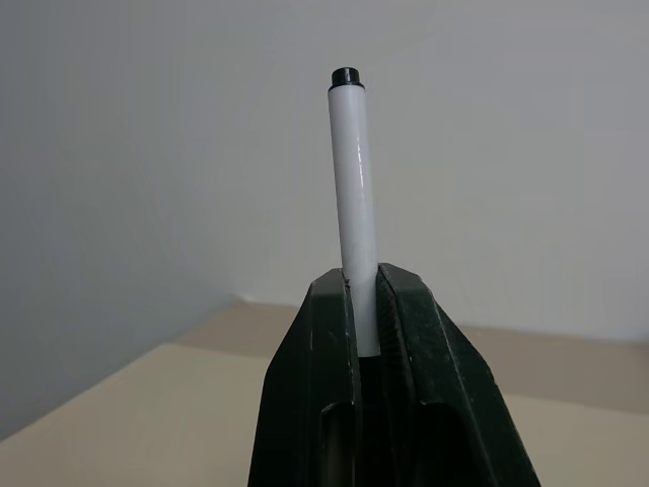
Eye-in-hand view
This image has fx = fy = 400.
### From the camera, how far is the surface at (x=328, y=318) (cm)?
7 centimeters or so.

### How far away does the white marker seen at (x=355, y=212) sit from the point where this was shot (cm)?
It's roughly 9 centimeters from the lens.

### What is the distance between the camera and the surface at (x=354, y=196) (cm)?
9 centimeters or so.

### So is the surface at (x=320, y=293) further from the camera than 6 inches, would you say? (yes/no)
No.

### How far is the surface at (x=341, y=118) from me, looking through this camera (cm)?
Its depth is about 9 centimeters.

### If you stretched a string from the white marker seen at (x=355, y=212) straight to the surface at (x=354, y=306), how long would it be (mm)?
Approximately 21 millimeters.

